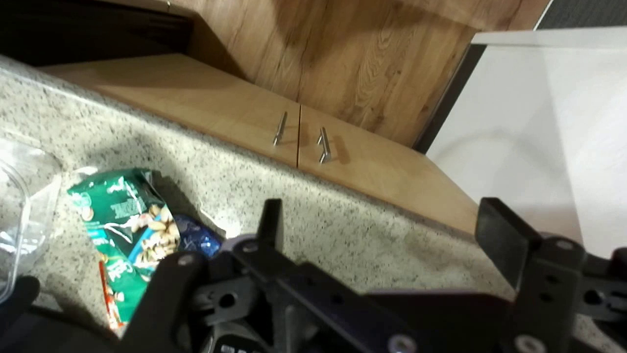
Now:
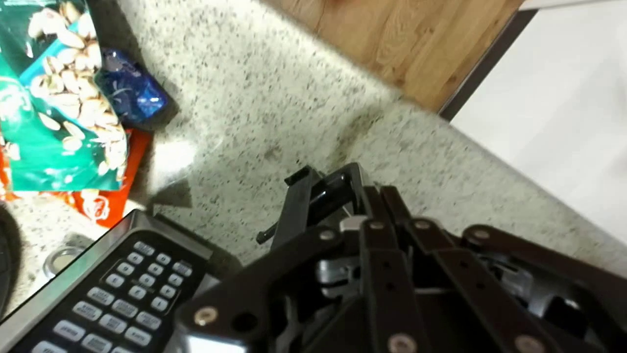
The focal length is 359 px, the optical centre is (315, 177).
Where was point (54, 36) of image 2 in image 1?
[146, 226]
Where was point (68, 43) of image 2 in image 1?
[155, 228]
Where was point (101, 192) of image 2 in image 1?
hidden
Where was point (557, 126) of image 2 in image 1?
[514, 161]
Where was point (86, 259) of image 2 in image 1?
out of view
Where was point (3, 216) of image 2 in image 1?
[106, 336]
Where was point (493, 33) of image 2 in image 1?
[453, 64]
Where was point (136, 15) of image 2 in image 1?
[191, 191]
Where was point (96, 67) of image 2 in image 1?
[176, 240]
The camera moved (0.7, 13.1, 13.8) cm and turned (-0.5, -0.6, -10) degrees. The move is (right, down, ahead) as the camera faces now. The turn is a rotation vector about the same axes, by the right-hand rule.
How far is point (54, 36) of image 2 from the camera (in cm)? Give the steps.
Match in image 1: (146, 226)
Lens distortion: small
Corrected for the turn = (146, 226) rotated by (0.5, 0.6, 10) degrees = (145, 193)
Shift in y = 193 − 36 = 157 px
Pixels from centre = 193 − 177 = 16 px
Depth = (focal length × move down − pixels from centre × move ahead) ÷ shift = (359 × 13.1 − 16 × 13.8) ÷ 157 = (4702.9 − 220.8) ÷ 157 = 4482.1 ÷ 157 = 28.5 cm
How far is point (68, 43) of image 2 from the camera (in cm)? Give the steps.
Match in image 1: (155, 228)
Lens distortion: small
Corrected for the turn = (155, 228) rotated by (0.5, 0.6, 10) degrees = (153, 197)
Shift in y = 197 − 43 = 154 px
Pixels from centre = 197 − 177 = 20 px
Depth = (focal length × move down − pixels from centre × move ahead) ÷ shift = (359 × 13.1 − 20 × 13.8) ÷ 154 = (4702.9 − 276) ÷ 154 = 4426.9 ÷ 154 = 28.7 cm
